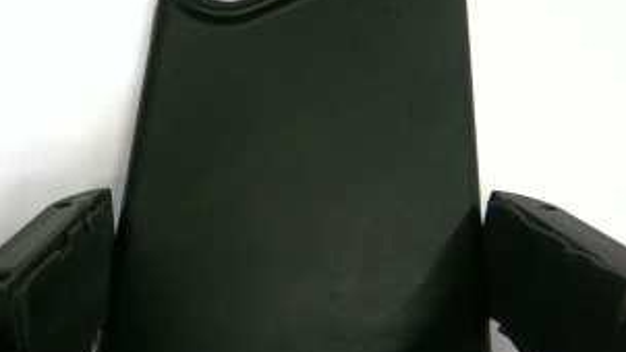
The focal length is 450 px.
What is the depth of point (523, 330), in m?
0.078
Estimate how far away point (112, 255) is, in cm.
9.1
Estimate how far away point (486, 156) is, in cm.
10.7
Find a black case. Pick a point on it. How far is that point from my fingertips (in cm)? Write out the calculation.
Where the fingertips would meet: pixel (293, 231), depth ≈ 11.4 cm
Black case: pixel (295, 334), depth ≈ 8.5 cm
Forward = object depth - fingertip depth = 8.5 - 11.4 = -2.9 cm
Right of the fingertips ≈ -0.2 cm
Down from the fingertips ≈ 1.8 cm
Straight-line distance = √(forward² + right² + down²) = √((-2.9)² + (-0.2)² + 1.8²) = 3.4 cm
